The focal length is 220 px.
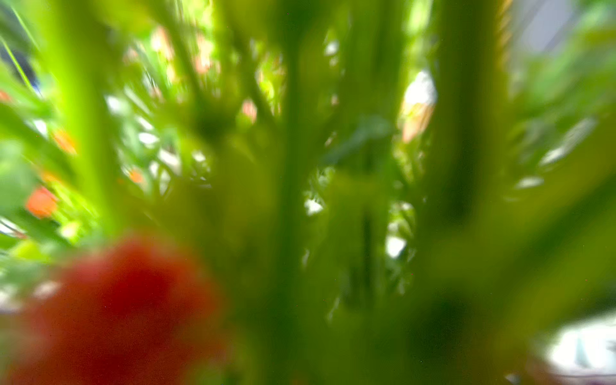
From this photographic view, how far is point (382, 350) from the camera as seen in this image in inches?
2.86

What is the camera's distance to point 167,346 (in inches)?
2.56

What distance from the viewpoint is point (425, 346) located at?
70 millimetres

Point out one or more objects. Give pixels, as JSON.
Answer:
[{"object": "red blossom", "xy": [133, 300]}]

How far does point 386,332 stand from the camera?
7.4cm

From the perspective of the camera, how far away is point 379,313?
0.076 meters

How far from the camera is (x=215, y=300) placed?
0.074 metres

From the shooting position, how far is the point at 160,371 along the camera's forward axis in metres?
0.061

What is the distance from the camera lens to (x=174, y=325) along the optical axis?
67mm

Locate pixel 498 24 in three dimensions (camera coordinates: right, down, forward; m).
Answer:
(0.060, -0.046, 0.065)
